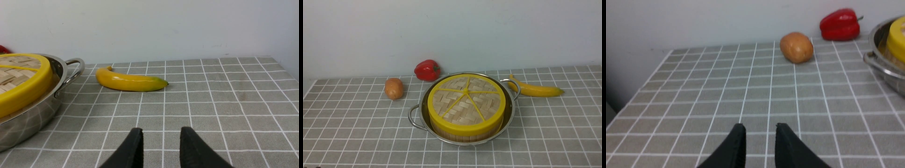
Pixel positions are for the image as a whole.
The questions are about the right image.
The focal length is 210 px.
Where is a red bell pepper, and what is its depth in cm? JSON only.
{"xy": [840, 24], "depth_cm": 47.4}
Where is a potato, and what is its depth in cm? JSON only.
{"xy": [796, 47], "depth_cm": 42.1}
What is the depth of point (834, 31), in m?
0.490
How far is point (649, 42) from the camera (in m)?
0.585
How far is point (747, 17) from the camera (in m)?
0.530
